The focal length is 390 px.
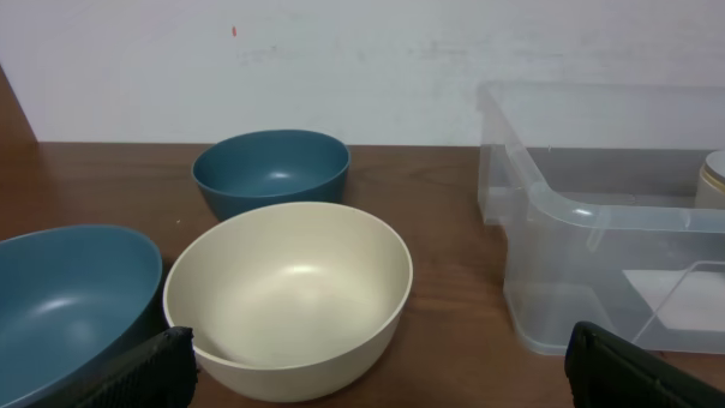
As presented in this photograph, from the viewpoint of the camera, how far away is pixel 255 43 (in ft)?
1.802

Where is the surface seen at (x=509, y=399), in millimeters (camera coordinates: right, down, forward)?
(98, 130, 255)

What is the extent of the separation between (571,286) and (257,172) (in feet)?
1.230

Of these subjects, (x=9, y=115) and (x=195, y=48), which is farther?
(x=9, y=115)

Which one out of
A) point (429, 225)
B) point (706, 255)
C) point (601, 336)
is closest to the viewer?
point (601, 336)

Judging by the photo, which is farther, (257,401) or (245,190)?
(245,190)

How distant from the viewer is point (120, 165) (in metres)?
0.566

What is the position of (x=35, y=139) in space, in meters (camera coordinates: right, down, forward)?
(-0.530, -0.104, 0.641)

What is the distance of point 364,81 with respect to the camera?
1.867 ft

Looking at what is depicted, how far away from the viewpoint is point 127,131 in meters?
0.627

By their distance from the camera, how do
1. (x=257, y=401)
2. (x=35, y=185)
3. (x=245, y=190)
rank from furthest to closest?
(x=35, y=185), (x=245, y=190), (x=257, y=401)

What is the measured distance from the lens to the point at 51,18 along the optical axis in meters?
0.546

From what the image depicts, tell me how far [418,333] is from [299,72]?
415mm

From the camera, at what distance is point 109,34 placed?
0.553 meters

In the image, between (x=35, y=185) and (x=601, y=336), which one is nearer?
(x=601, y=336)

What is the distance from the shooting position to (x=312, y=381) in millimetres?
220

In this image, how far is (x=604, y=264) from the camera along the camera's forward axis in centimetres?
22.4

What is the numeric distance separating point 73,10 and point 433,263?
587 mm

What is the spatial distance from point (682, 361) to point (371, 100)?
0.465 meters

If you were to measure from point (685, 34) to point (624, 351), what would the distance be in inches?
25.27

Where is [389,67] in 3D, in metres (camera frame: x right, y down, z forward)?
(0.039, -0.195, 0.557)

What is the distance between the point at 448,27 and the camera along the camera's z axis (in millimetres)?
525

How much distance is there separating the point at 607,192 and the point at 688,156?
96mm
